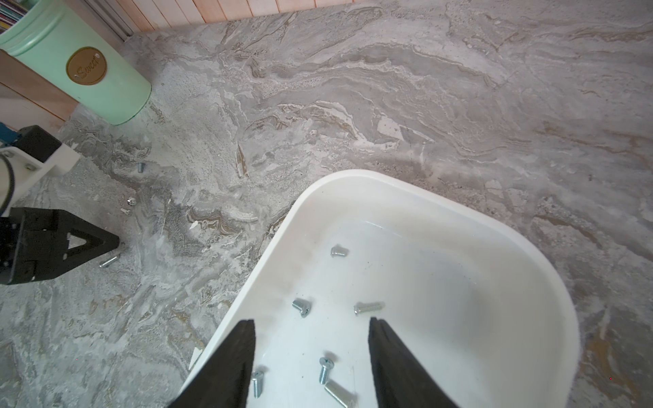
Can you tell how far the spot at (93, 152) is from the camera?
about 0.429m
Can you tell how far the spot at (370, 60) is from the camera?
about 0.306m
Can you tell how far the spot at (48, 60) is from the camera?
about 0.334m
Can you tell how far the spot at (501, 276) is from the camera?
about 0.153m
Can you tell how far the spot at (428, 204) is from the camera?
about 0.153m
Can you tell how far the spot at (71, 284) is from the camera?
about 0.314m
